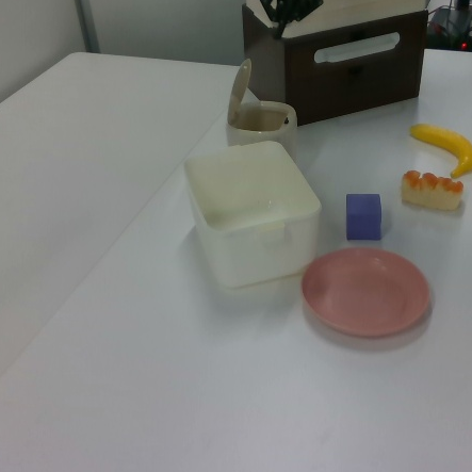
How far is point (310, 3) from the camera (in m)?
1.193
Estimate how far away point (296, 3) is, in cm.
116.7
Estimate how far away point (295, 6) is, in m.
1.173
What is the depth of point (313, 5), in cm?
119.0
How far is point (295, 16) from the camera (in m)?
1.206
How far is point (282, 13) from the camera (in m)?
1.177
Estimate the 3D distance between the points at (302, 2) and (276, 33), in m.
0.082
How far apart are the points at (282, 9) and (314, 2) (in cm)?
6.5
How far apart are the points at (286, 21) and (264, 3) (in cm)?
6.8
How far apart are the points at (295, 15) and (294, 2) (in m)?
0.035
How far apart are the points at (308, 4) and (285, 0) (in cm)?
6.1
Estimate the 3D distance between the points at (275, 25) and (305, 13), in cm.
5.8
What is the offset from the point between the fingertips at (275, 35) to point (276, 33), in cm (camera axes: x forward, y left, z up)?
-1.7, -0.1, -0.1
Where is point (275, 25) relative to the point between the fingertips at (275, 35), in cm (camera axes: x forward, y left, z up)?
-3.2, 0.2, 1.1
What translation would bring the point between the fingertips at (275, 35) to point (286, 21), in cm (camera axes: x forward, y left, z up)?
-3.8, -1.8, 1.5
